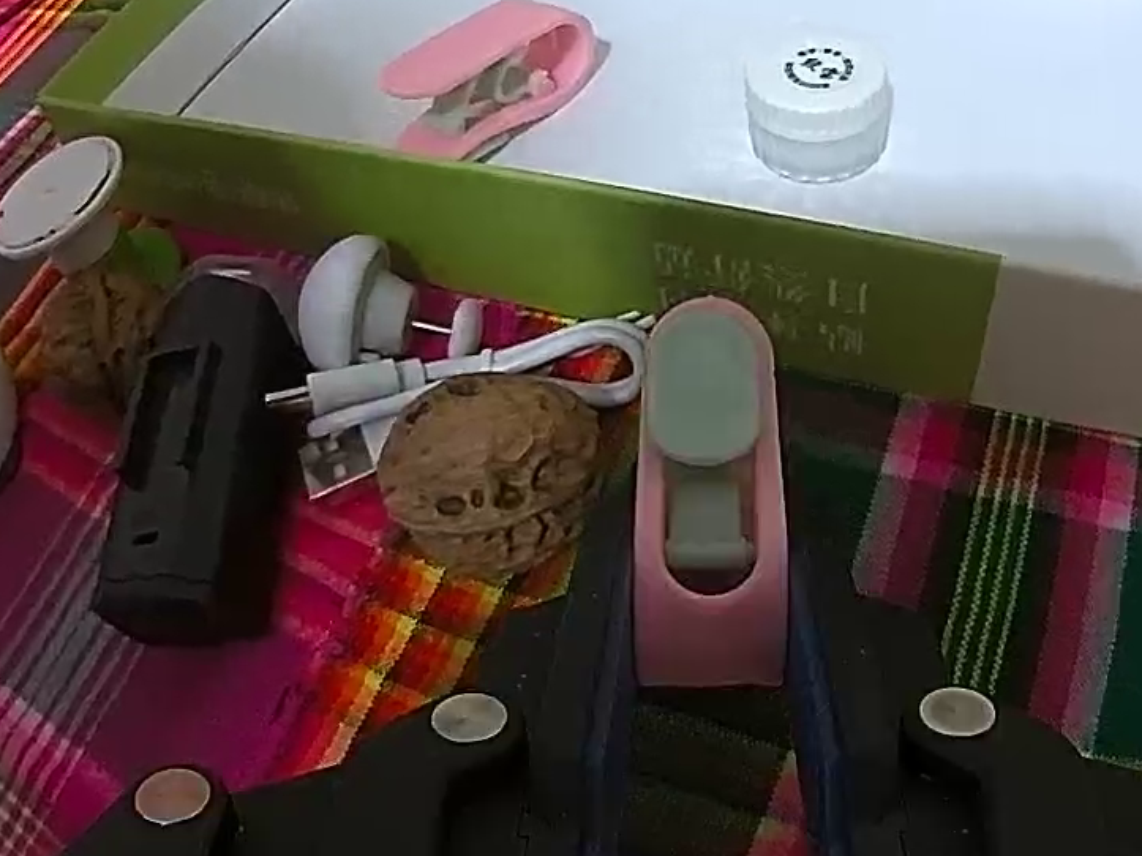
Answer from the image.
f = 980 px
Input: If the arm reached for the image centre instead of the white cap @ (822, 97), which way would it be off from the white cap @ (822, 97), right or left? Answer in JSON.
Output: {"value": "left"}
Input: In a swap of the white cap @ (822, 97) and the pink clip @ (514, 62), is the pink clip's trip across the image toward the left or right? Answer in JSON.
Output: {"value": "right"}
